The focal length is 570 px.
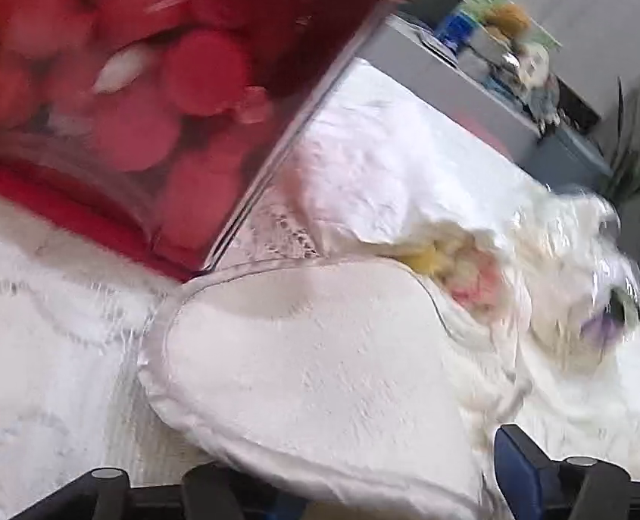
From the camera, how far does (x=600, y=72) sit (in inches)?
72.25

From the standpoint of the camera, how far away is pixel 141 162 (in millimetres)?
164

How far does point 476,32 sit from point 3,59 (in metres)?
1.81

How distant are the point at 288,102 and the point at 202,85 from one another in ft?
0.08

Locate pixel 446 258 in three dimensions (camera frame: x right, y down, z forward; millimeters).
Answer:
(53, -1, 234)

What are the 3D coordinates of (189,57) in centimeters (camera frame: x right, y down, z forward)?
(-3.6, -5.5, 14.5)

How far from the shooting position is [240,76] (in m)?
0.15

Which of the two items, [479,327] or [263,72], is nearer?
[263,72]

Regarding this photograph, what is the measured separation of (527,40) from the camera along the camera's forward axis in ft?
5.74

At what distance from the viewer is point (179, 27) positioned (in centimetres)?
13.9

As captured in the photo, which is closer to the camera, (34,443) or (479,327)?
(34,443)

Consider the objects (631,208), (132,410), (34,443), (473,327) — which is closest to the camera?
(34,443)

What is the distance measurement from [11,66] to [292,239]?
0.416 ft

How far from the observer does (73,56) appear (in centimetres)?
14.1

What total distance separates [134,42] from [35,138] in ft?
0.14

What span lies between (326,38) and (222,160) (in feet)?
0.16

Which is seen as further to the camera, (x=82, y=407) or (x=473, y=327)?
(x=473, y=327)

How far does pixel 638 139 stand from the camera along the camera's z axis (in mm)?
1974

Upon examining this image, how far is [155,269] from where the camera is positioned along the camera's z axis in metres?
0.19

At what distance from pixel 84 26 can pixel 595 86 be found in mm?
2121

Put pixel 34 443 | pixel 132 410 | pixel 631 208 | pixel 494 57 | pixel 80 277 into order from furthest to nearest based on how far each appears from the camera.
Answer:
pixel 631 208, pixel 494 57, pixel 80 277, pixel 132 410, pixel 34 443

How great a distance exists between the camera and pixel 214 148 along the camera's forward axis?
162 millimetres

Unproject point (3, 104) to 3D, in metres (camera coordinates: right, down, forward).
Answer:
(-0.097, -0.048, 0.147)
